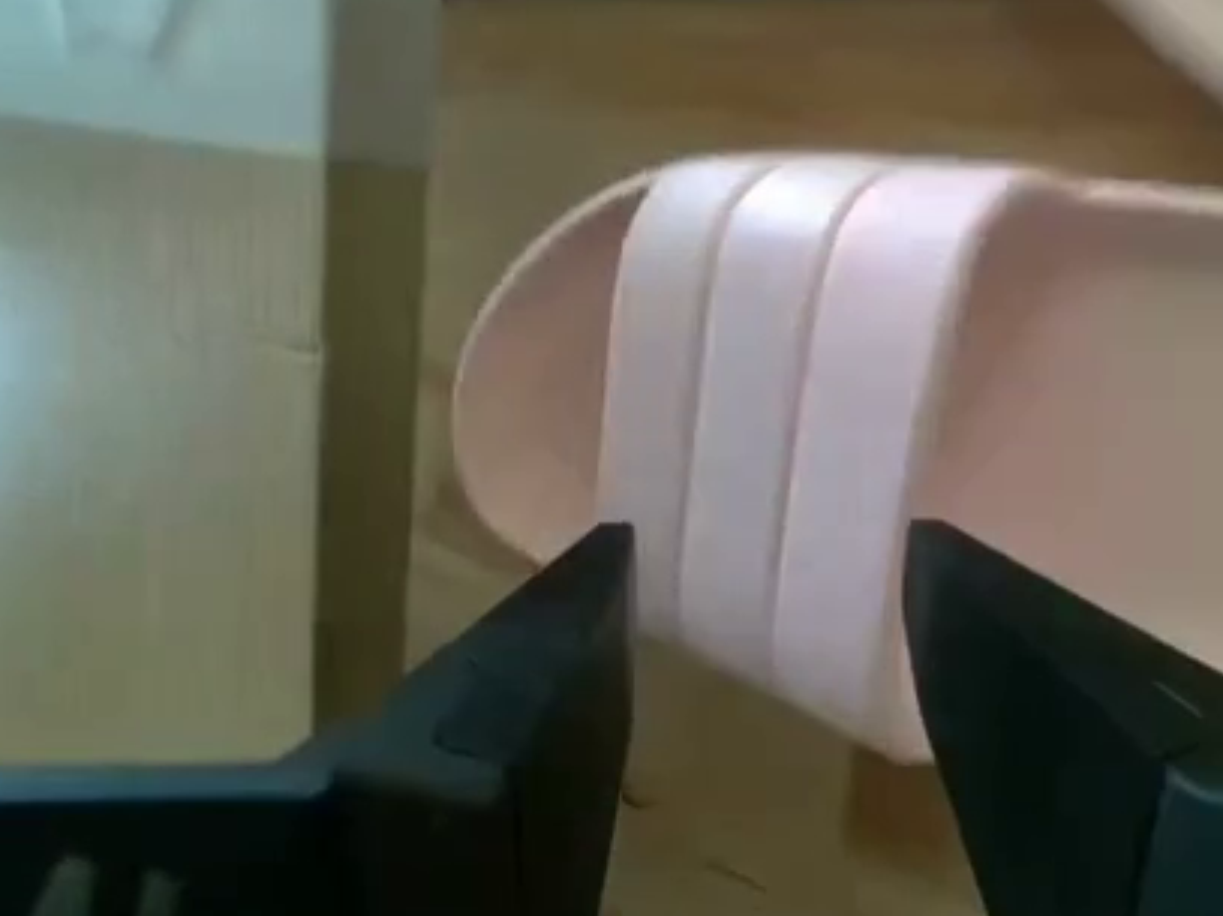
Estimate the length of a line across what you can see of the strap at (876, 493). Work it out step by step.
Actual size ≈ 9.5 cm
Opposite edges: (840, 727), (927, 166)
Size in the image = √((927 - 840)² + (727 - 166)²) = 568 px
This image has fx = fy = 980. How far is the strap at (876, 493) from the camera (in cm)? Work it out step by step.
Distance = focal length · actual size / size in the image = 980 · 9.5 / 568 = 16.4 cm
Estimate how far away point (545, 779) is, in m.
0.064
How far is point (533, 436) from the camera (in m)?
0.226
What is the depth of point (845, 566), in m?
0.159
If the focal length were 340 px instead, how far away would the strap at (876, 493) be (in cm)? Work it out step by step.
Distance = focal length · actual size / size in the image = 340 · 9.5 / 568 = 5.7 cm
